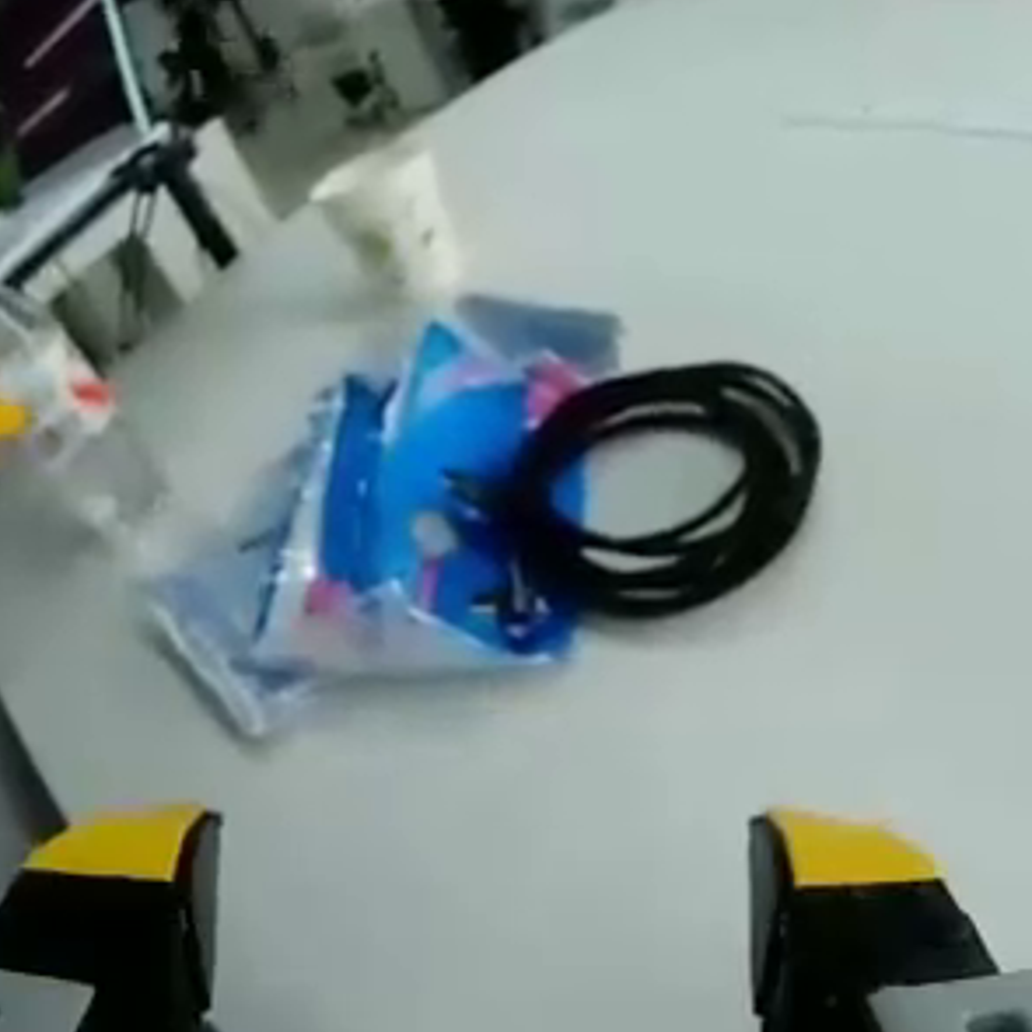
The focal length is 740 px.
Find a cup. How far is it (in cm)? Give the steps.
Pixel: (379, 197)
Edges: (348, 242), (445, 212)
Size in pixels = sqrt((445 - 348)**2 + (242 - 212)**2) = 102 px
Real size ~ 5.8 cm
Depth = focal length * real size / size in pixels = 740 * 5.8 / 102 = 42.1 cm
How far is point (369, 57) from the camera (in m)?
3.77
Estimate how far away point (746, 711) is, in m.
0.18
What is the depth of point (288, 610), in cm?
24.4
